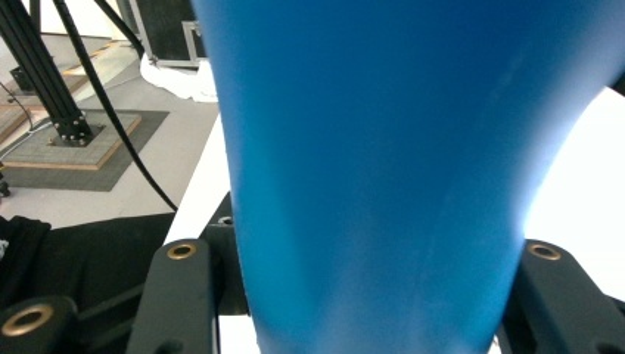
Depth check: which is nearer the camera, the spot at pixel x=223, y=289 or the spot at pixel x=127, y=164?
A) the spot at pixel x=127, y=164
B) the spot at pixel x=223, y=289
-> B
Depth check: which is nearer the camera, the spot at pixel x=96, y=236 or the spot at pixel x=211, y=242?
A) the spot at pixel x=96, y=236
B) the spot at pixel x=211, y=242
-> B
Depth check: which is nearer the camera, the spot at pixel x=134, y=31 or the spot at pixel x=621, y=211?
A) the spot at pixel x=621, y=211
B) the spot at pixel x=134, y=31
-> A
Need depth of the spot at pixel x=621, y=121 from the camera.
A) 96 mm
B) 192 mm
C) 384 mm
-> C
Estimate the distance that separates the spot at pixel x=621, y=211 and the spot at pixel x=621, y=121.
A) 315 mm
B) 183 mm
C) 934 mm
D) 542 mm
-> B
